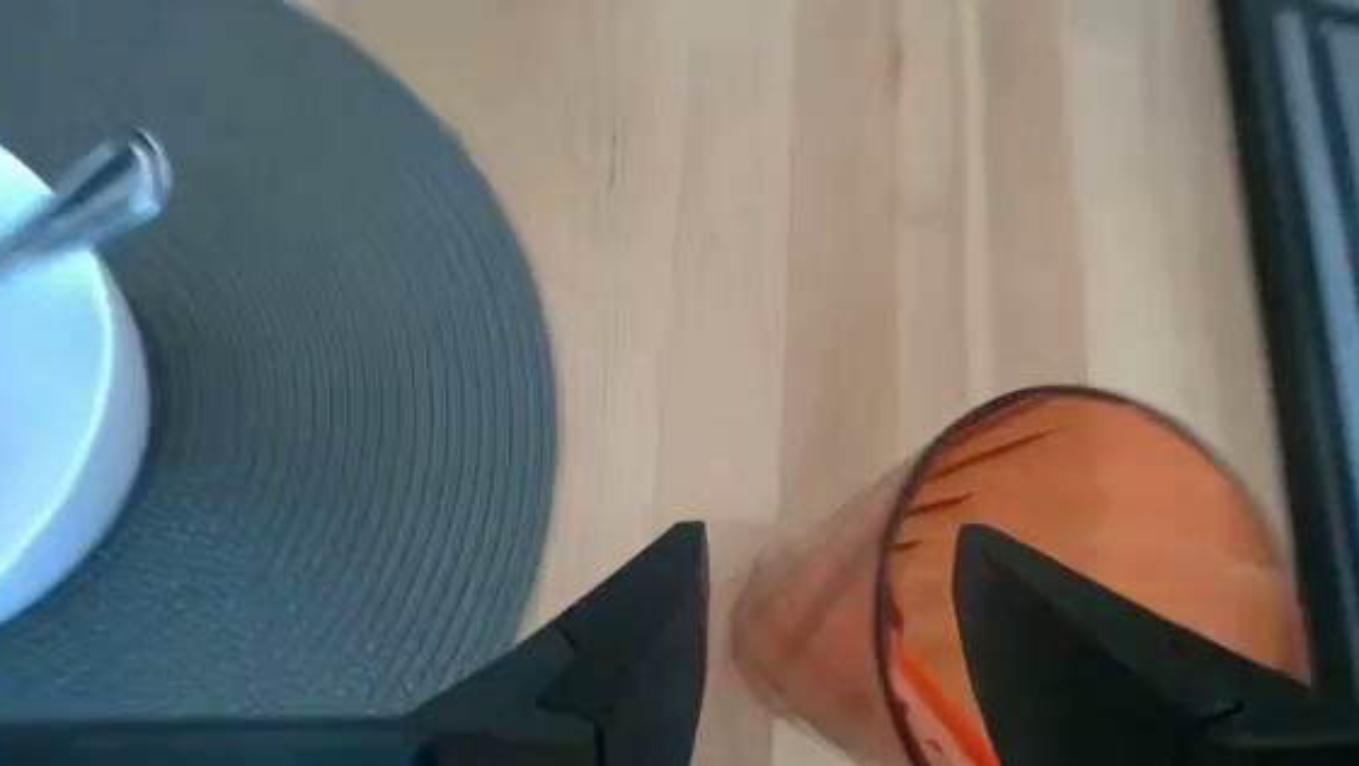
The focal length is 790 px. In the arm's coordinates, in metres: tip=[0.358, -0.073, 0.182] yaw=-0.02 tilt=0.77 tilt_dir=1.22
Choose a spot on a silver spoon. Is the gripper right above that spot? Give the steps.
Silver spoon: at (105, 202)
Spot straight below the gripper: (605, 663)
Error right in the picture ~ -0.175 m
Error up in the picture ~ 0.131 m
Picture right, in the arm's axes = (cos(yaw), sin(yaw)) = (cos(-0.02), sin(-0.02)) = (1.000, -0.020)
Picture up, in the arm's axes = (-sin(yaw), cos(yaw)) = (0.020, 1.000)
Move = error right * picture right + error up * picture up = -0.175 * (1.000, -0.020) + 0.131 * (0.020, 1.000) = (-0.172, 0.135) m
Goal = tip + move = (0.358, -0.073) + (-0.172, 0.135) = (0.186, 0.062) m
Length of the move = sqrt((-0.172)**2 + 0.135**2) = 0.219 m
Lined up (within 0.02 m)? 0.219 >= 0.02, so no
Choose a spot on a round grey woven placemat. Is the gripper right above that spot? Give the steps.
Round grey woven placemat: at (304, 582)
Spot straight below the gripper: (605, 663)
Error right in the picture ~ -0.111 m
Error up in the picture ~ 0.025 m
Picture right, in the arm's axes = (cos(yaw), sin(yaw)) = (cos(-0.02), sin(-0.02)) = (1.000, -0.020)
Picture up, in the arm's axes = (-sin(yaw), cos(yaw)) = (0.020, 1.000)
Move = error right * picture right + error up * picture up = -0.111 * (1.000, -0.020) + 0.025 * (0.020, 1.000) = (-0.111, 0.027) m
Goal = tip + move = (0.358, -0.073) + (-0.111, 0.027) = (0.247, -0.046) m
Length of the move = sqrt((-0.111)**2 + 0.027**2) = 0.114 m
Lined up (within 0.02 m)? 0.114 >= 0.02, so no
